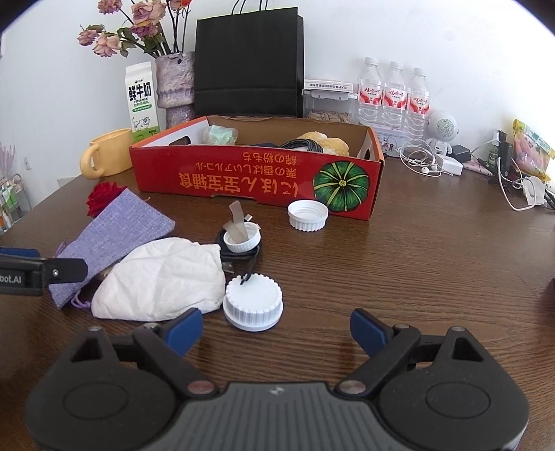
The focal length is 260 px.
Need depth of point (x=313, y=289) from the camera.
19.7 cm
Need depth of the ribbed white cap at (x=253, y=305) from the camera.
16.1 cm
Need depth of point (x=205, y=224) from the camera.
26.9 cm
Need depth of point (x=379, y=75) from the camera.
47.8 cm
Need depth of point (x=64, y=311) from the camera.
16.3 cm
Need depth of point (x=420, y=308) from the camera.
17.9 cm
